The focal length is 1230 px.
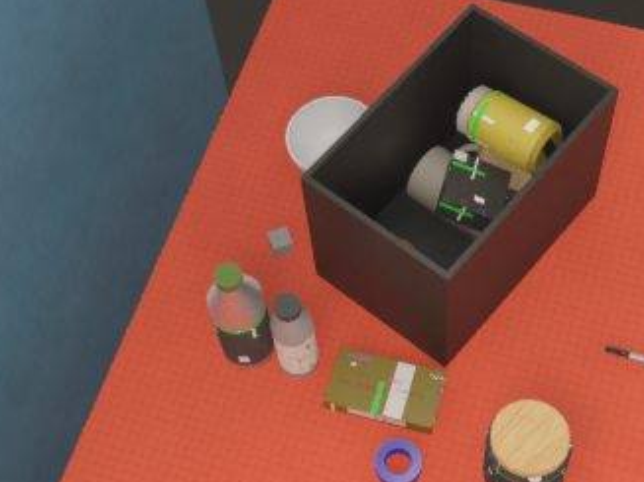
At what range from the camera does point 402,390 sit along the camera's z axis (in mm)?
1396

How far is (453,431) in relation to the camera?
1391 mm

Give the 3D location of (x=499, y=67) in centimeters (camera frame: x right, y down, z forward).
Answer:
(21.0, -20.4, 145.8)

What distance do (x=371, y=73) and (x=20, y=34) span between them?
18.84 inches

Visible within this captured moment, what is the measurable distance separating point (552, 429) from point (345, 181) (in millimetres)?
362

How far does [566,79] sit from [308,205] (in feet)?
1.057

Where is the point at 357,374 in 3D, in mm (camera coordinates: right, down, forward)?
(41, 154, 1410)

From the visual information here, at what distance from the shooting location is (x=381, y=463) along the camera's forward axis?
1.359 meters

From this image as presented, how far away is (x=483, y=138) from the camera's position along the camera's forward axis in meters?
1.404

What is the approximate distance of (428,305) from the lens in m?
1.327

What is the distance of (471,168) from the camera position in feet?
4.585

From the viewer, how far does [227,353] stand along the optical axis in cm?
142.3

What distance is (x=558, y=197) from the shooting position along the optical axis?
4.577 ft

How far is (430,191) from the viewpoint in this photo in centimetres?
148.1

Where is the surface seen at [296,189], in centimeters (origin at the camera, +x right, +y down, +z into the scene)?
(-3.2, -6.5, 156.8)
